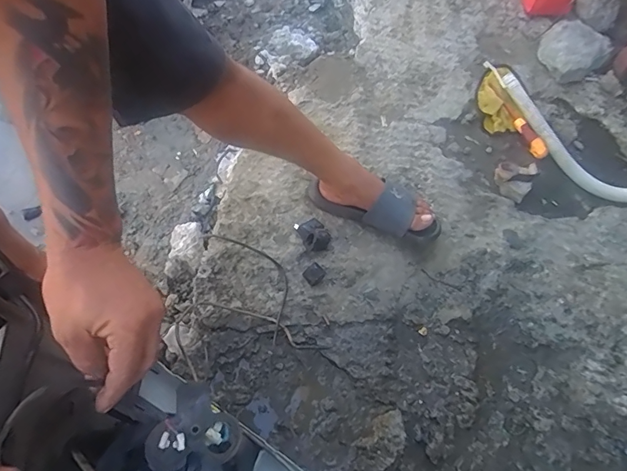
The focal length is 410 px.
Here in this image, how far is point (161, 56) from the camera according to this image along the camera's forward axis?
471 millimetres

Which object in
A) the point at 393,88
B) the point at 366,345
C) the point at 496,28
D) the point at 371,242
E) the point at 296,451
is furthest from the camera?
the point at 496,28

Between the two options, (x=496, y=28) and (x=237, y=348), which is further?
(x=496, y=28)

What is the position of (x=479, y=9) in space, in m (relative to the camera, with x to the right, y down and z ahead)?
(0.467, -0.635, 1.144)

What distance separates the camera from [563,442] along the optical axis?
0.688m

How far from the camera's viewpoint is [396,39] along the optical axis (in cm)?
107.5

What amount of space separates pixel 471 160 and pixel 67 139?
2.762 feet

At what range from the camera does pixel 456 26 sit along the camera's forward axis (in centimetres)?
110.5

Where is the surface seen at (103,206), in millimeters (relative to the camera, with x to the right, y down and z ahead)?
(-176, -24, 341)

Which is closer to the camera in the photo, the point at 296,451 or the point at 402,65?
the point at 296,451

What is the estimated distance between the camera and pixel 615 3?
3.582ft

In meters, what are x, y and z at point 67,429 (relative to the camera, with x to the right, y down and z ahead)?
(-0.260, 0.204, 0.429)

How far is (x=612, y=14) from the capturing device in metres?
1.103

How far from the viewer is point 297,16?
1.289 metres

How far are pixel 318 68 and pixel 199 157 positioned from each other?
15.14 inches

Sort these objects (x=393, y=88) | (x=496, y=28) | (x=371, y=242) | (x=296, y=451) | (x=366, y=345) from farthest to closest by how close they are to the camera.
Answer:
(x=496, y=28) → (x=393, y=88) → (x=371, y=242) → (x=366, y=345) → (x=296, y=451)

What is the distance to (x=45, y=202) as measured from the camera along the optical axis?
12.54 inches

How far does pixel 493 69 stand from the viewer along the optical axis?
103.1 cm

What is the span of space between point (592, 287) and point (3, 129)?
5.106 ft

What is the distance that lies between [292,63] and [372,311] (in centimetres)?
70.8

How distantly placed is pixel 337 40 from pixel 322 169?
0.696 m

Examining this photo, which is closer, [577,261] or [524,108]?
[577,261]

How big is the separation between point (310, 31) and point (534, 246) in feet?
2.929
